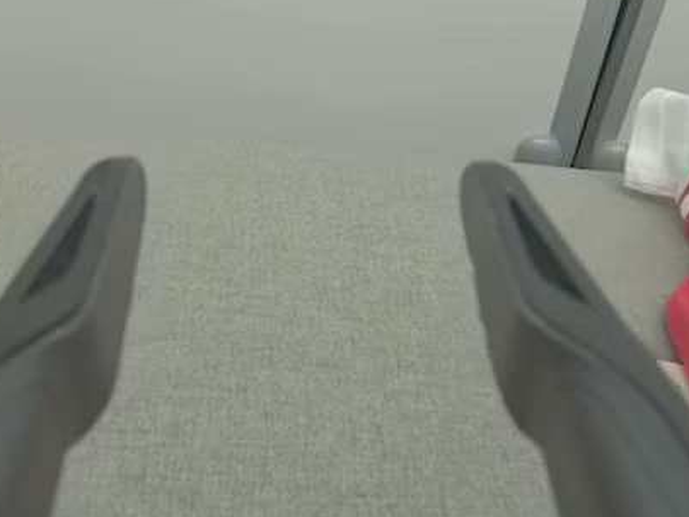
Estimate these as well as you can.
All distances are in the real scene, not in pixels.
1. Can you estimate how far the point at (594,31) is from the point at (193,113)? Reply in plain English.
Roughly 13.8 inches.
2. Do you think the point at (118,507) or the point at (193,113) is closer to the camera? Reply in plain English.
The point at (118,507) is in front.
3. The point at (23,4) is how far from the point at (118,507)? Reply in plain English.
~21.2 inches
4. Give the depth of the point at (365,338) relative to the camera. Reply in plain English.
Depth: 12.0 inches.
